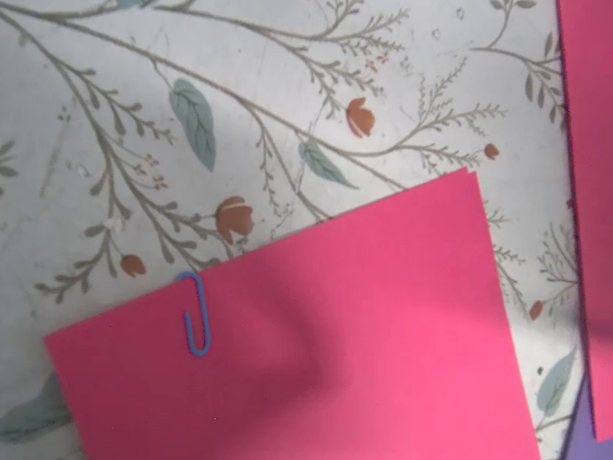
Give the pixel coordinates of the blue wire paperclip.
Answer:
(197, 315)

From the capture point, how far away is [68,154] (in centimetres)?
9.2

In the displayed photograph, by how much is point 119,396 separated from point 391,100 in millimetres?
120

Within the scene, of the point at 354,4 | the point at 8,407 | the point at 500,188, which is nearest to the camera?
the point at 8,407

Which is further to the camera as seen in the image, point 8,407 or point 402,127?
point 402,127

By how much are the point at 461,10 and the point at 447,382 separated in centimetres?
12.5

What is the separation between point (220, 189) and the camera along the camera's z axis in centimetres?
11.0

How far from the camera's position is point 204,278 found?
0.105 meters

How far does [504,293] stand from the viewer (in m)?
0.163

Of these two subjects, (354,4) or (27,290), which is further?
(354,4)

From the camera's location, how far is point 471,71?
6.37 inches

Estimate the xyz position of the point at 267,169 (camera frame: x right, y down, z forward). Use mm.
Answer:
(-12, -16, 118)

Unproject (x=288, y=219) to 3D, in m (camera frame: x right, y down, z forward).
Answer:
(-0.006, -0.002, 0.120)

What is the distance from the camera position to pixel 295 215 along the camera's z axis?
122 mm

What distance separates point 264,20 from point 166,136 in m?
0.045

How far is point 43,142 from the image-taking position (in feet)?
0.292

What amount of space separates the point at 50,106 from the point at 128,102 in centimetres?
1.9

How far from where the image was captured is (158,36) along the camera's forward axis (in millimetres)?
106

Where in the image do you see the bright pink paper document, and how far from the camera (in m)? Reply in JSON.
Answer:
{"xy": [320, 412], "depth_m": 0.121}
